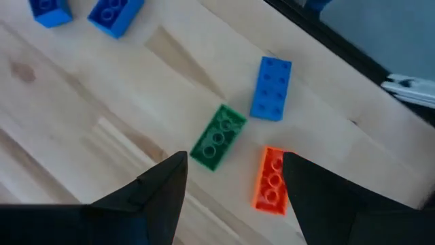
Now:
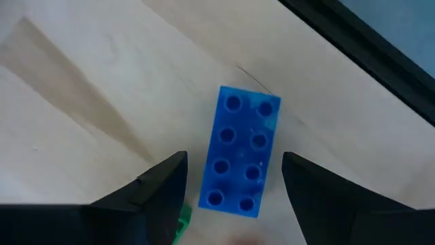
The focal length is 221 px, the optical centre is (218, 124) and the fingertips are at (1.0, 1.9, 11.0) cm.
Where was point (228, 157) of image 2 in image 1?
[267, 88]
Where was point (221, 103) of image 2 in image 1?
[263, 64]
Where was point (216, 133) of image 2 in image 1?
[261, 76]
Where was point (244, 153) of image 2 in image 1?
[275, 86]
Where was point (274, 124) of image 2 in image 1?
[289, 73]
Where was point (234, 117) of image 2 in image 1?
[270, 69]
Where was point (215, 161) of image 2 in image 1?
[261, 90]
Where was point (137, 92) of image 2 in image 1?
[217, 62]
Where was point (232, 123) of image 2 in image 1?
[269, 72]
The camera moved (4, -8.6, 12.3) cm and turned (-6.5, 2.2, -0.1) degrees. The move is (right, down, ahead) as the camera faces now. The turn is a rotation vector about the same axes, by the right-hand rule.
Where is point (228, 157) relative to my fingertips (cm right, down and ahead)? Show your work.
In image 1: (267, 88)
Lens distortion: small
Without the rotation = (267, 88) rotated by (6.5, -2.2, 0.1) degrees = (259, 62)
Shift in y = 62 - 157 = -95 px
Pixels from centre = 62 - 124 = -62 px
Depth = (focal length · move down - pixels from centre · move ahead) / shift = (221 · (-8.6) - (-62) · 12.3) / (-95) = (-1900.6 - (-762.6)) / (-95) = -1138 / (-95) = 12.0 cm
Right of the camera = (x - centre x) · depth / focal length = (228 - 218) · 12.0 / 221 = 0.5 cm
Down from the camera = (y - centre y) · depth / focal length = (157 - 124) · 12.0 / 221 = 1.8 cm
From the fingertips = (right, down, depth) - fingertips = (0.5, 1.8, 12.0) - (1.0, 1.9, 11.0) = (-0.5, -0.1, 1.0) cm
Between the fingers? maybe
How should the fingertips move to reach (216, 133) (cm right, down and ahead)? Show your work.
In image 1: (261, 76)
Lens distortion: small
Without the rotation = (261, 76) rotated by (6.5, -2.2, 0.1) degrees = (254, 49)
Shift in y = 49 - 133 = -84 px
Pixels from centre = 49 - 124 = -75 px
Depth = (focal length · move down - pixels from centre · move ahead) / shift = (221 · (-8.6) - (-75) · 12.3) / (-84) = (-1900.6 - (-922.5)) / (-84) = -978.1 / (-84) = 11.6 cm
Right of the camera = (x - centre x) · depth / focal length = (216 - 218) · 11.6 / 221 = -0.1 cm
Down from the camera = (y - centre y) · depth / focal length = (133 - 124) · 11.6 / 221 = 0.5 cm
From the fingertips = (right, down, depth) - fingertips = (-0.1, 0.5, 11.6) - (1.0, 1.9, 11.0) = (-1.1, -1.4, 0.6) cm
Between the fingers? maybe
